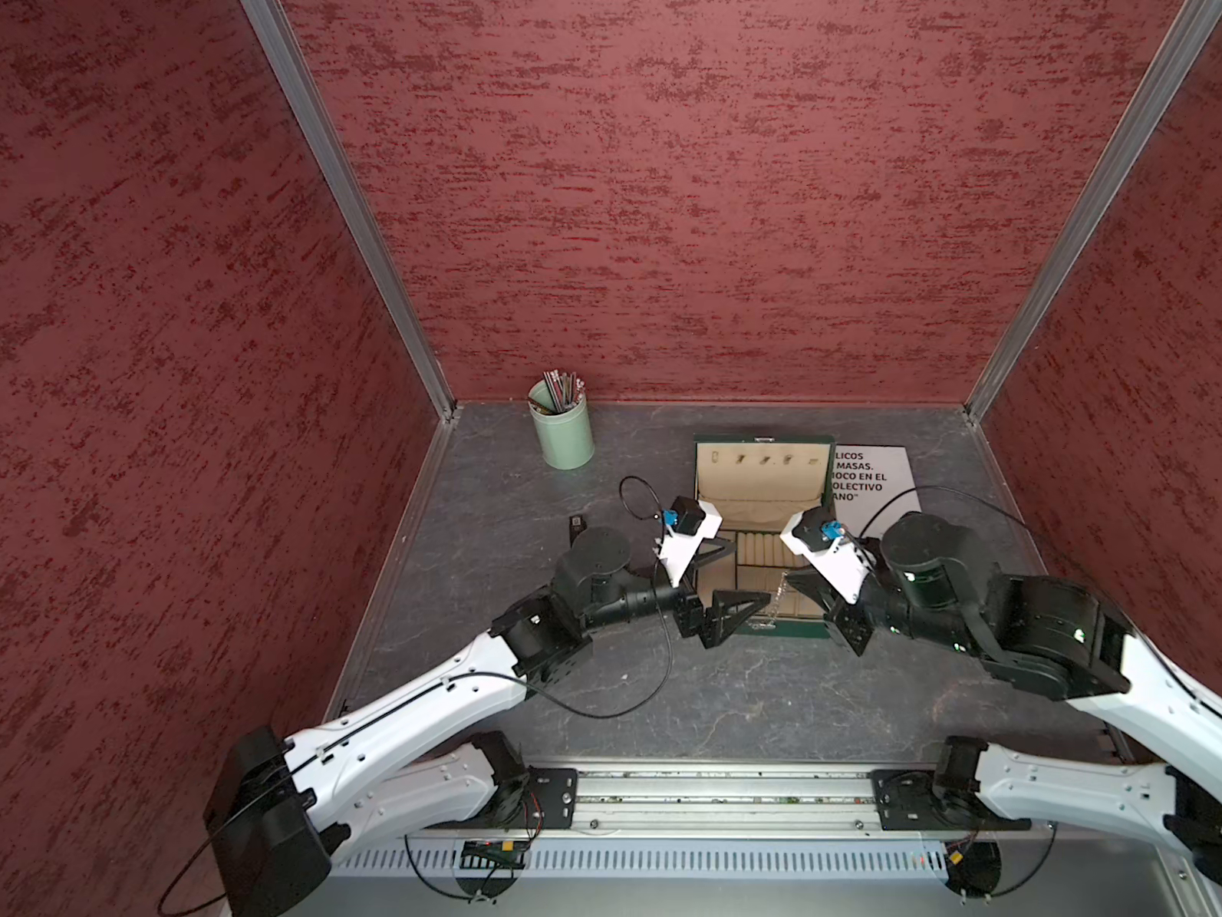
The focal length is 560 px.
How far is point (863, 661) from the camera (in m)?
0.884
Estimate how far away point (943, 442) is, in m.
1.178
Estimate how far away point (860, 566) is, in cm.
50.9
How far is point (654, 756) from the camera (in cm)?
79.5
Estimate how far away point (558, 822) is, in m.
0.735
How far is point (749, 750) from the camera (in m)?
0.796
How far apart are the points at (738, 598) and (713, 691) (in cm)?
34.0
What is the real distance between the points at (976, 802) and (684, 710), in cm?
38.8
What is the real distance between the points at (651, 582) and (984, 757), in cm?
44.0
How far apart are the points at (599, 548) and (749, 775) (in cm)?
47.5
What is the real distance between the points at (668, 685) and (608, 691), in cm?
9.2
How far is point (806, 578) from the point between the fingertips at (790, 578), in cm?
4.4
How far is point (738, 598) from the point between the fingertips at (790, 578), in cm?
7.4
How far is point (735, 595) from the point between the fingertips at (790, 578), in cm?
7.5
